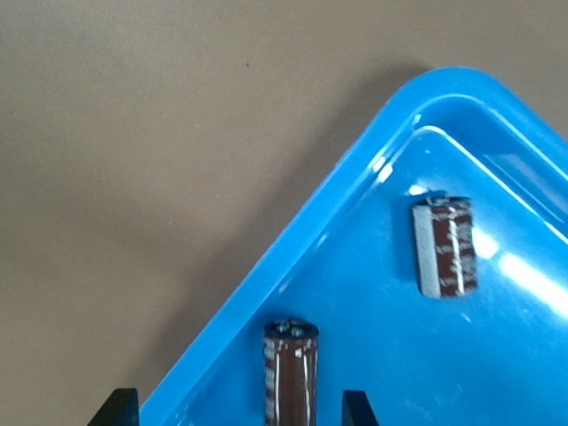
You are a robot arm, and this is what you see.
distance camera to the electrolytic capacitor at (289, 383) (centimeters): 23.8
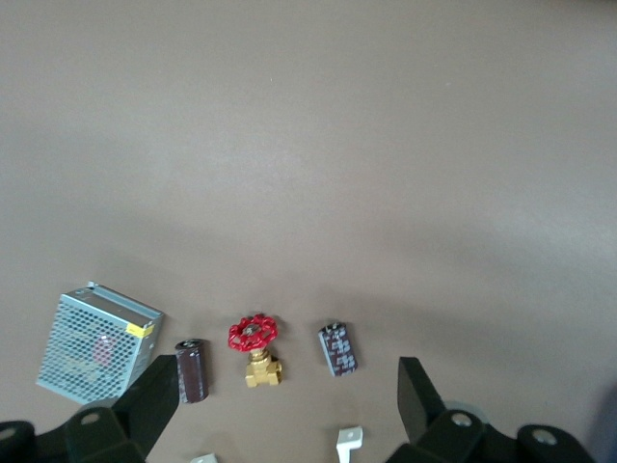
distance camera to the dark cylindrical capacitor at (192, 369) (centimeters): 40.0
